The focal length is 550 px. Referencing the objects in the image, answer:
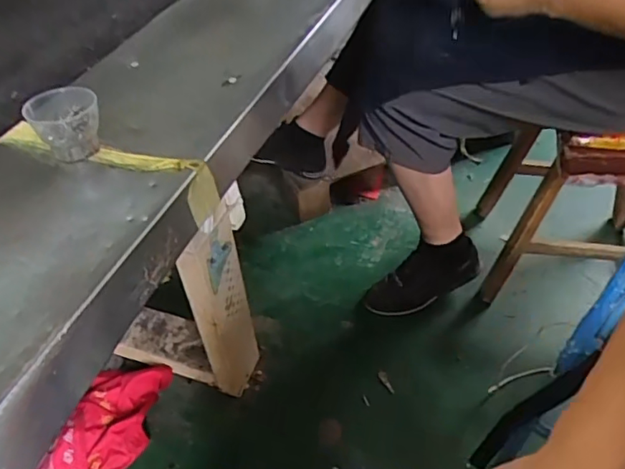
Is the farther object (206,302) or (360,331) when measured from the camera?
(360,331)

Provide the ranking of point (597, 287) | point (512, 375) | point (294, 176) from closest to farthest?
point (512, 375) → point (597, 287) → point (294, 176)

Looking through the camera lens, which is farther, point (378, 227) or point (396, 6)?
point (378, 227)

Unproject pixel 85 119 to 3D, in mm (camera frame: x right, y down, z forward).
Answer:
(-219, -111, 534)

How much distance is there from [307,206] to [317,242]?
106 millimetres

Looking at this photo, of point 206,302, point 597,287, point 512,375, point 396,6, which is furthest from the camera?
point 597,287

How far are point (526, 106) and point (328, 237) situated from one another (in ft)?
2.142

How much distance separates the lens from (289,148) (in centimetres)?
139.0

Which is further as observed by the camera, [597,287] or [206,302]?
[597,287]

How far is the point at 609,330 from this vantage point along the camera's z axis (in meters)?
0.611

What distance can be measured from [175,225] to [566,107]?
0.668 meters

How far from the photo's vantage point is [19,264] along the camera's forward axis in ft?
1.433

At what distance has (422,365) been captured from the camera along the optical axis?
113.0cm

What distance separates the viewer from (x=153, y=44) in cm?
68.1

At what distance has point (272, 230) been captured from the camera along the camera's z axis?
4.833 feet

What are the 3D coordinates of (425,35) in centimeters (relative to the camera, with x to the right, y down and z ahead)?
(19.6, -34.6, 96.2)

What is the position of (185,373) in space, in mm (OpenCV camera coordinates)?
(-250, 272, 1087)

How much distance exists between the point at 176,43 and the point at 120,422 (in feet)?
2.289

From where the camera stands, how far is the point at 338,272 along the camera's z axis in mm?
1330

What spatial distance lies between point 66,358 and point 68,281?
6.4cm

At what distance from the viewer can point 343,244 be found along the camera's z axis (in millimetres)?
1392

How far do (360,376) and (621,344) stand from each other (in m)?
0.795

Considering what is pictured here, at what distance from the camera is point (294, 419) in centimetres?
108.0
